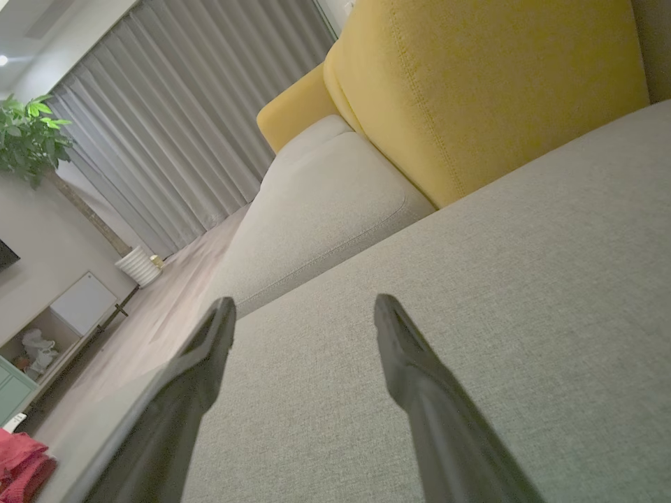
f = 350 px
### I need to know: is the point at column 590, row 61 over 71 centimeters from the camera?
no

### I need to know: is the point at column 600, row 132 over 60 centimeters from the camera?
no

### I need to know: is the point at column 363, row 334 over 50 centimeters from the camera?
no

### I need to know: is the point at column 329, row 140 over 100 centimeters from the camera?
yes

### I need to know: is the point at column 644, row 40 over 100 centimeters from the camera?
no

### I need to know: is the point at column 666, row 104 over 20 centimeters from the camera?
yes

